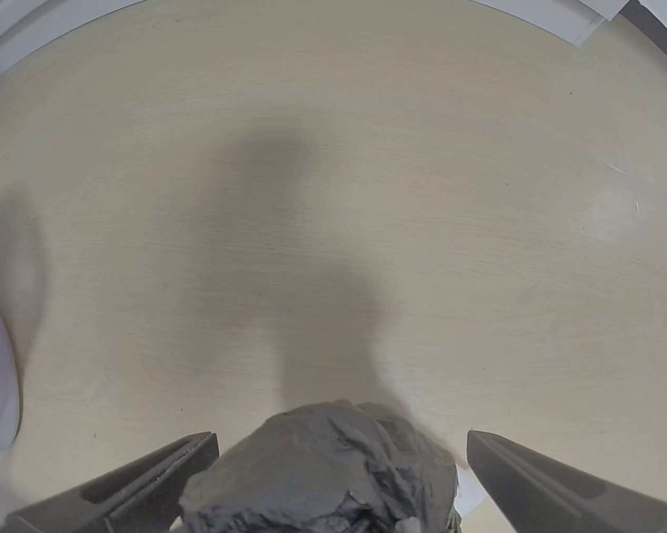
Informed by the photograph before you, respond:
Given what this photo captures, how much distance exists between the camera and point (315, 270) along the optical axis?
0.650 ft

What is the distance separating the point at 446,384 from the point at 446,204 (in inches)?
5.68

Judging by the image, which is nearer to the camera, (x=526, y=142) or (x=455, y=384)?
(x=455, y=384)

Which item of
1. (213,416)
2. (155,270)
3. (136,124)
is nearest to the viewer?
(213,416)

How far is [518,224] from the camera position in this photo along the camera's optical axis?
217mm

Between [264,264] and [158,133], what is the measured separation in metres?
0.172

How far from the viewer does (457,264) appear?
205 mm

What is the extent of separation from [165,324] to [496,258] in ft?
0.891

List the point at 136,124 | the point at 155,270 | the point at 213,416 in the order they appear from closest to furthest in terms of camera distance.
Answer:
the point at 213,416 < the point at 155,270 < the point at 136,124

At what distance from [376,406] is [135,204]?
257 mm

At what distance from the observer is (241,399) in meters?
0.176

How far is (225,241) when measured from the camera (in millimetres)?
200

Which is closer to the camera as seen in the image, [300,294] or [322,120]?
[300,294]

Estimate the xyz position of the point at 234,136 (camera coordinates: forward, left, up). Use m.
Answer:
(0.220, 0.085, 0.114)

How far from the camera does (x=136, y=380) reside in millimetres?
174

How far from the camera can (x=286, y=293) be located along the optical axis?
0.194 m

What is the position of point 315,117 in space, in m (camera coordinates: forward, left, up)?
(0.227, 0.015, 0.132)

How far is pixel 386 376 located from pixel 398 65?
0.299 m

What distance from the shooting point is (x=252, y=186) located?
21.0 centimetres

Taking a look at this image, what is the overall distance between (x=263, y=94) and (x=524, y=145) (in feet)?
0.861

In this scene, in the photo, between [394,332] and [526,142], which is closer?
[394,332]

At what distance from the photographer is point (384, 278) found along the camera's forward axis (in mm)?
199

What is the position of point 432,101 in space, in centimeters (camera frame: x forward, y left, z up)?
(24.0, -9.5, 16.4)
